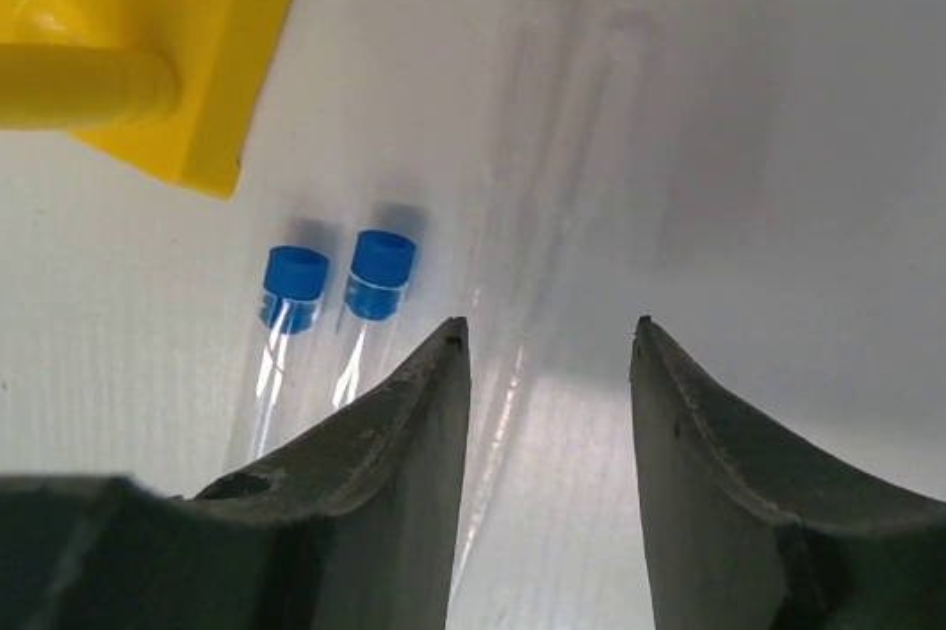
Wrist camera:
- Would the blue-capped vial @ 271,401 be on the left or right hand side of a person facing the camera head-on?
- right
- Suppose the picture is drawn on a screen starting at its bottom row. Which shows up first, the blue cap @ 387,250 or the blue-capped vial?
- the blue-capped vial
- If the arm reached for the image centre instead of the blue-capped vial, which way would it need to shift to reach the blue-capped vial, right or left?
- left
